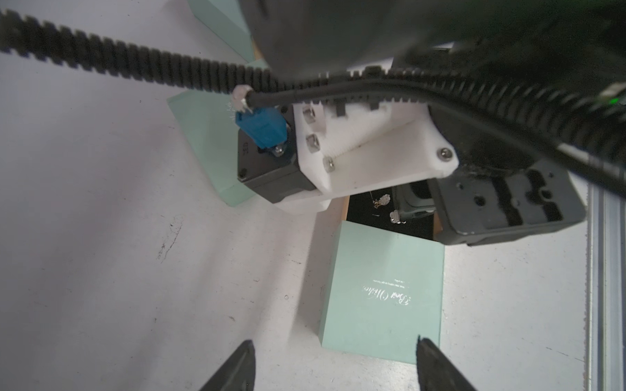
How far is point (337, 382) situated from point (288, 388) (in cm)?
3.9

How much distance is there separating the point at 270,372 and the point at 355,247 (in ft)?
0.38

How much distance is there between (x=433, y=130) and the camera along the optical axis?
0.09 metres

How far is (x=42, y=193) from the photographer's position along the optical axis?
0.20m

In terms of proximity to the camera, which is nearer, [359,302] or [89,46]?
[89,46]

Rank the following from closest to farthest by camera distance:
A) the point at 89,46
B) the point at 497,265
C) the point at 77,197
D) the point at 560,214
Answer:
the point at 89,46 < the point at 560,214 < the point at 77,197 < the point at 497,265

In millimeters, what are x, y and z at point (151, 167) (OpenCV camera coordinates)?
(-145, -23, 211)

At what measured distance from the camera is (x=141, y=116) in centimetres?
22.3

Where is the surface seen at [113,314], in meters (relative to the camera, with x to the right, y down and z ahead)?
(-0.155, 0.087, 0.179)

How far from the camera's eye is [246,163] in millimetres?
103

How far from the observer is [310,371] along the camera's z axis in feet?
0.60

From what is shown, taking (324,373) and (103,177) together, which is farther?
(103,177)

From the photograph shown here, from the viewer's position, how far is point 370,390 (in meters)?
0.18

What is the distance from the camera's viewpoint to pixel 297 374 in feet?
0.60

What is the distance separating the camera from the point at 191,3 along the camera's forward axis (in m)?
0.24

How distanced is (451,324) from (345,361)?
10.4cm

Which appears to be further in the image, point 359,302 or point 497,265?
point 497,265

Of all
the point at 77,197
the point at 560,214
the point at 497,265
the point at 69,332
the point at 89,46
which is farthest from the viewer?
the point at 497,265

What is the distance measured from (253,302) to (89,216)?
153mm

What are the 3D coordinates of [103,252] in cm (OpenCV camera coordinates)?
(-17.0, 4.3, 18.9)

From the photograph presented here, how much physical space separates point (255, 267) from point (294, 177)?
0.12 metres

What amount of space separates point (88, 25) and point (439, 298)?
0.41 meters

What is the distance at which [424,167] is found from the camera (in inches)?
3.50
